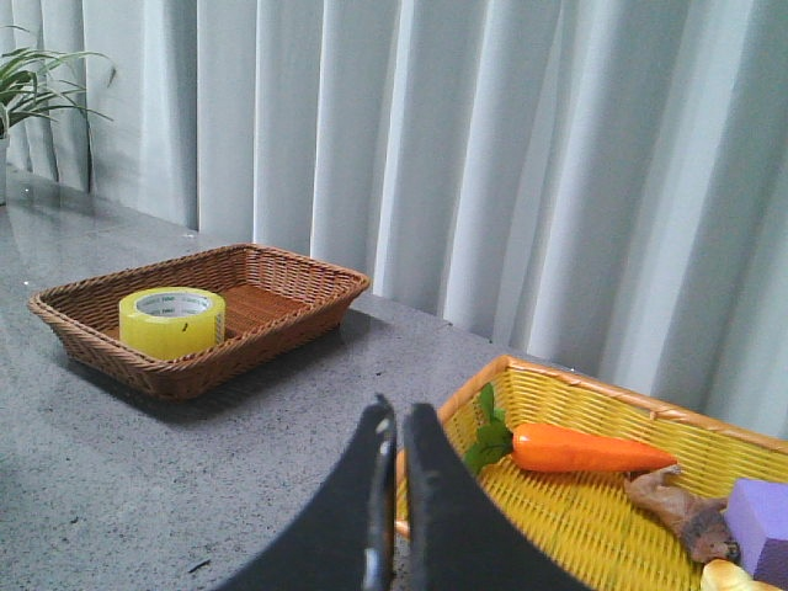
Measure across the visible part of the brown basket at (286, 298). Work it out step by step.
Physical span ≈ 35.2 cm
Opposite edges: (69, 355), (368, 284)
Span in the image = √((368 - 69)² + (355 - 284)²) = 307 px
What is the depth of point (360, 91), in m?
0.856
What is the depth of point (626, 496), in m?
0.519
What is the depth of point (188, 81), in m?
1.078
